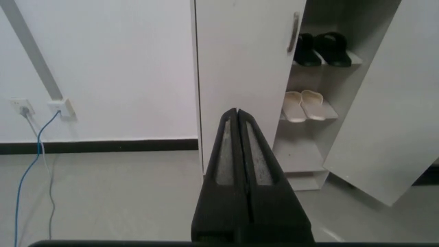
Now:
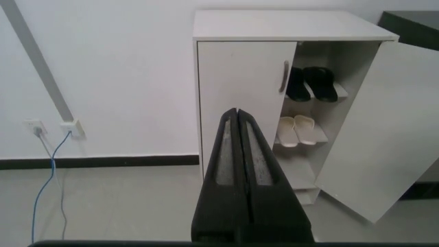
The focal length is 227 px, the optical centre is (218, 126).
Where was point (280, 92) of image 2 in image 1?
[288, 53]
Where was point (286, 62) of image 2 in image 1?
[296, 14]
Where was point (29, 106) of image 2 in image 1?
[14, 81]
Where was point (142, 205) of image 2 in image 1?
[136, 191]
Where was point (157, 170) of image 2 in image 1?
[153, 155]
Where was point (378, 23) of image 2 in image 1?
out of view
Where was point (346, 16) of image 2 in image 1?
out of view
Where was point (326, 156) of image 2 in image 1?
[336, 134]
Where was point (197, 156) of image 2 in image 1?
[196, 140]
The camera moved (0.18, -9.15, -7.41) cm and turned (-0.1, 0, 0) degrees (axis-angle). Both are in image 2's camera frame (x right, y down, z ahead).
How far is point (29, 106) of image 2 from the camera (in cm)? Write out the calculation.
In image 1: (14, 81)
Lens distortion: small
Without the rotation = (14, 81) rotated by (0.1, 0, 0) degrees = (14, 81)
Shift in y = 81 − 106 = -25 px
Pixels from centre = 81 − 126 = -45 px
Depth = (focal length × move down − pixels from centre × move ahead) / shift = (227 × (-9.15) − (-45) × (-7.41)) / (-25) = (-2077.05 − 333.45) / (-25) = -2410.5 / (-25) = 96.4 cm
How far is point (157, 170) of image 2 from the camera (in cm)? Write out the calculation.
In image 1: (153, 155)
Lens distortion: small
Without the rotation = (153, 155) rotated by (0.1, 0, 0) degrees = (153, 155)
Shift in y = 155 − 170 = -15 px
Pixels from centre = 155 − 126 = 29 px
Depth = (focal length × move down − pixels from centre × move ahead) / shift = (227 × (-9.15) − 29 × (-7.41)) / (-15) = (-2077.05 − (-214.89)) / (-15) = -1862.16 / (-15) = 124.1 cm
